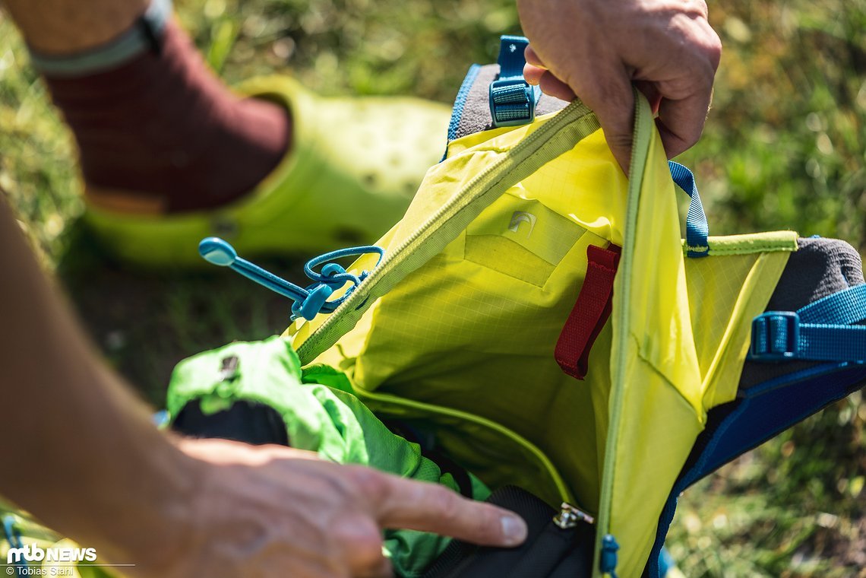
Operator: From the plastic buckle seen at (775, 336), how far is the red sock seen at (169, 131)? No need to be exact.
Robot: Around 21in, point to point.
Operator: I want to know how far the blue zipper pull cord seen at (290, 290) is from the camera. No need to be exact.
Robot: It's about 25in away.
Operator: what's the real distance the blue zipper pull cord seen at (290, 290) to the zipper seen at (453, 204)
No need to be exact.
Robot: approx 4in
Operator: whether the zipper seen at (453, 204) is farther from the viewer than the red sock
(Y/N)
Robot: N.
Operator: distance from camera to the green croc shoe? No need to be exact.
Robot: I'd say 38in.
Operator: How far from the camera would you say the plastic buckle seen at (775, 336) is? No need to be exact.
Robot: 23in, roughly.
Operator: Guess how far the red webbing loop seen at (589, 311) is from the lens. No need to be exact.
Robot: I'd say 25in.
